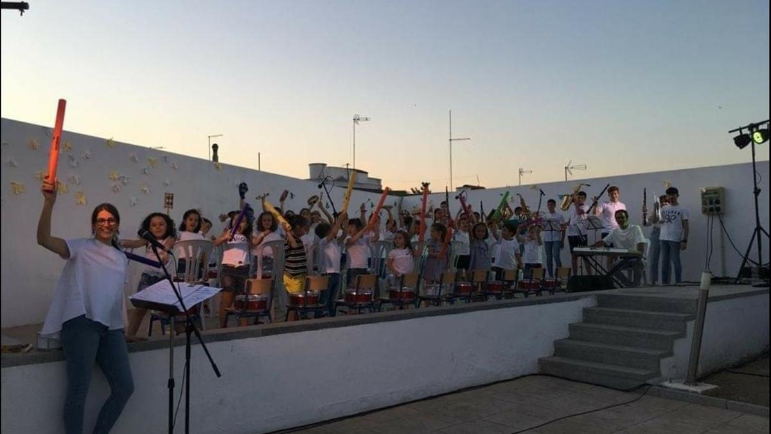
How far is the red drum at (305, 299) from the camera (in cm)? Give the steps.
Opposite edges: (288, 300), (319, 298)
True size ≈ 31.0 cm
Apparent size = √((319 − 288)² + (300 − 298)²) = 31 px
Focal length ≈ 590 px
Distance from the camera = focal length × true size / apparent size = 590 × 31.0 / 31 = 590.0 cm
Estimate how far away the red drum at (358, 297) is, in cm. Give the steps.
Opposite edges: (343, 299), (373, 299)
True size ≈ 32.1 cm
Apparent size = 373 − 343 = 30 px
Distance from the camera = focal length × true size / apparent size = 590 × 32.1 / 30 = 631.3 cm
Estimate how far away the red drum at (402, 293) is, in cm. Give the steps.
Opposite edges: (388, 293), (415, 293)
True size ≈ 31.4 cm
Apparent size = 415 − 388 = 27 px
Distance from the camera = focal length × true size / apparent size = 590 × 31.4 / 27 = 686.1 cm
